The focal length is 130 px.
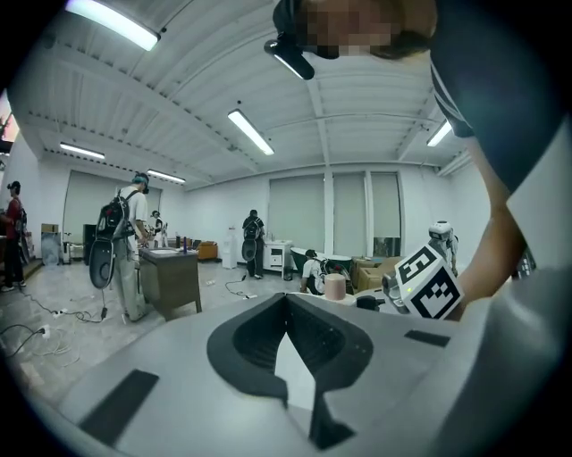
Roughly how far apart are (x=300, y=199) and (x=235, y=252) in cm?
234.4

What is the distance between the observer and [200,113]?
5.201ft

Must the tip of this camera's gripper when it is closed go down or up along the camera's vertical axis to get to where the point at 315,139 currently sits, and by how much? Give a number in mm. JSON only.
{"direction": "up", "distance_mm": 1882}

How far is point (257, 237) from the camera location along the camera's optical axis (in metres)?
2.929

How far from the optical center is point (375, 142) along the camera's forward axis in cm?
222.4

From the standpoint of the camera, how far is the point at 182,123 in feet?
4.980

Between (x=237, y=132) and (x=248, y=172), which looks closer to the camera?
(x=237, y=132)

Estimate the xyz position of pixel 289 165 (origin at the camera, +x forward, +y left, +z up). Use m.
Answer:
(3.397, -0.107, 1.689)

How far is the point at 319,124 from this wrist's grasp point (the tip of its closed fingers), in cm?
245.3

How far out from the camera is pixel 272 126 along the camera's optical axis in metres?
2.087

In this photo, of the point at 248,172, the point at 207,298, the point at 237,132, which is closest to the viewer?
the point at 207,298

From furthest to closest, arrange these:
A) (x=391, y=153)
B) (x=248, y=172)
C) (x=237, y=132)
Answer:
(x=248, y=172)
(x=391, y=153)
(x=237, y=132)

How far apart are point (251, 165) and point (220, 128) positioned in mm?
1362

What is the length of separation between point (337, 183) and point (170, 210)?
5.853 meters

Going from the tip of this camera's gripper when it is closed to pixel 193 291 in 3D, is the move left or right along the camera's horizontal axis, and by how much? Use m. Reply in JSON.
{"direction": "left", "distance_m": 1.042}

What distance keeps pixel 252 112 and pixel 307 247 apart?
309.1cm

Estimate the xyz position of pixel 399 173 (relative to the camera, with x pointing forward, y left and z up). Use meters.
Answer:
(2.610, -2.801, 1.366)

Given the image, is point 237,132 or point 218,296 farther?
point 237,132

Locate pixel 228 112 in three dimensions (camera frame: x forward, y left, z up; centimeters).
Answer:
(166.2, 90.4, 187.1)

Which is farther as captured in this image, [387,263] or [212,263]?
[212,263]

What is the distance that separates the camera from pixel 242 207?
4.019 m

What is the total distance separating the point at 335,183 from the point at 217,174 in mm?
3777

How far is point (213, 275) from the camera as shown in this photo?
2.821 m

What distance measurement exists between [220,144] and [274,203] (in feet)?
6.708

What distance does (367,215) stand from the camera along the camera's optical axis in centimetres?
289.6

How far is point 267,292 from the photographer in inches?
86.51

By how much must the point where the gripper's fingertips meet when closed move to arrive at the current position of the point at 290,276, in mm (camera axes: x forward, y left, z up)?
(2812, -122, -1008)
